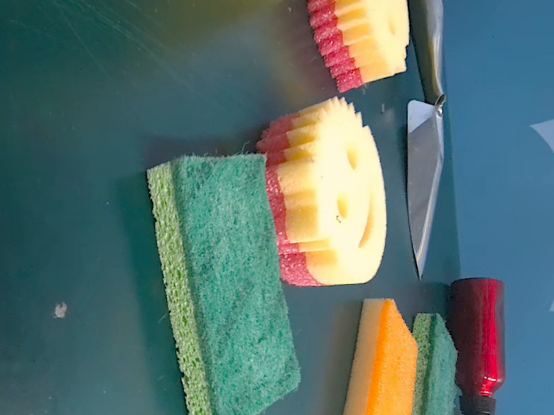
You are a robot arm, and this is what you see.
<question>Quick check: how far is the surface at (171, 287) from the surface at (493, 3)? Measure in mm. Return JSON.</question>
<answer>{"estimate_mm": 688}</answer>
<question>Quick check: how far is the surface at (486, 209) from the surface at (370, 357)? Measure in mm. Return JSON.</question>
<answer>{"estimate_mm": 434}</answer>
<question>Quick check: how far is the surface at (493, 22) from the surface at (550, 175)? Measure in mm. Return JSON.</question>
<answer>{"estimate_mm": 195}</answer>
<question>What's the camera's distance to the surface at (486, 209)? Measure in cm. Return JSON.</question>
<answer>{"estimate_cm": 75.7}</answer>
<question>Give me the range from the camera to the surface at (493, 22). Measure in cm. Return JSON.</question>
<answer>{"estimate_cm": 77.3}</answer>
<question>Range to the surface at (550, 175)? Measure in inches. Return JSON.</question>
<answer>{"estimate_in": 28.9}</answer>
